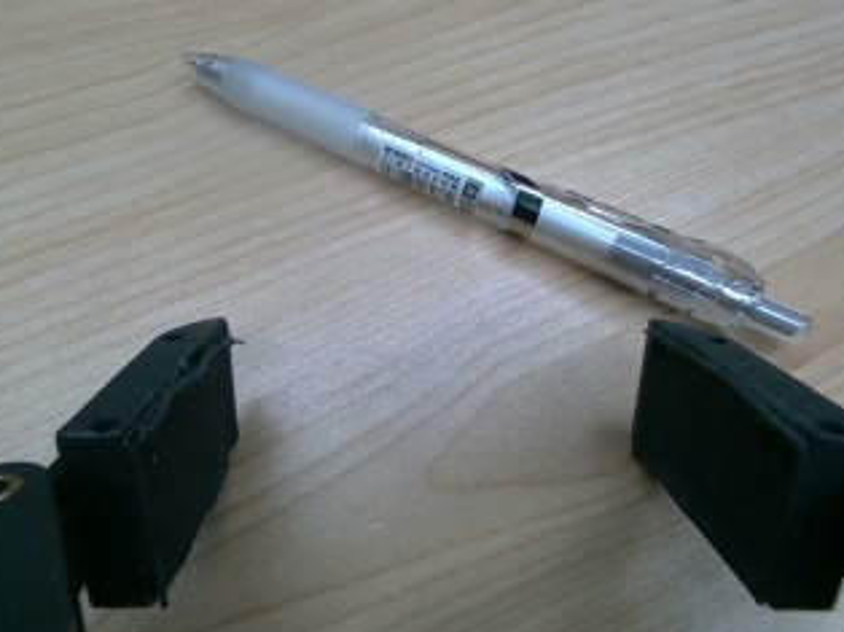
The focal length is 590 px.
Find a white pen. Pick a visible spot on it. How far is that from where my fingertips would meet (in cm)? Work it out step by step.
Where the fingertips would meet: pixel (429, 361), depth ≈ 11.4 cm
White pen: pixel (670, 264), depth ≈ 11.4 cm
Forward = object depth − fingertip depth = 11.4 − 11.4 = 0.0 cm
Right of the fingertips ≈ 4.7 cm
Down from the fingertips ≈ -1.9 cm
Total distance = √(forward² + right² + down²) = √(0.0² + 4.7² + (-1.9)²) = 5.1 cm
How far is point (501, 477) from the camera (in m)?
0.104
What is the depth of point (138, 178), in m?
0.137
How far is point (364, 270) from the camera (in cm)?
12.4
